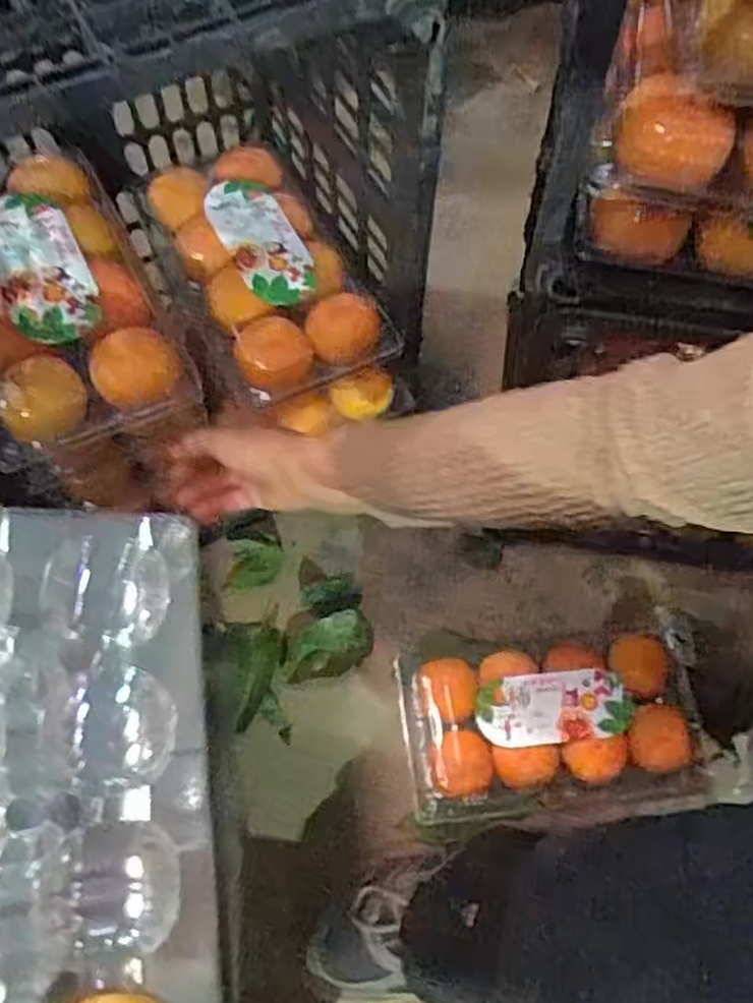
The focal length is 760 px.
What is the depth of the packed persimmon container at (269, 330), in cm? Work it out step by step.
Edge pixels: (230, 149), (366, 418)
Real size ≈ 25.6 cm
Size in pixels = √((366 - 230)² + (418 - 149)²) = 301 px
Depth = focal length × real size / size in pixels = 760 × 25.6 / 301 = 64.6 cm
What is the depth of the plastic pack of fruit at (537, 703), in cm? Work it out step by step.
Edge pixels: (403, 735), (696, 703)
Real size ≈ 25.8 cm
Size in pixels = √((696 - 403)² + (735 - 703)²) = 295 px
Depth = focal length × real size / size in pixels = 760 × 25.8 / 295 = 66.5 cm
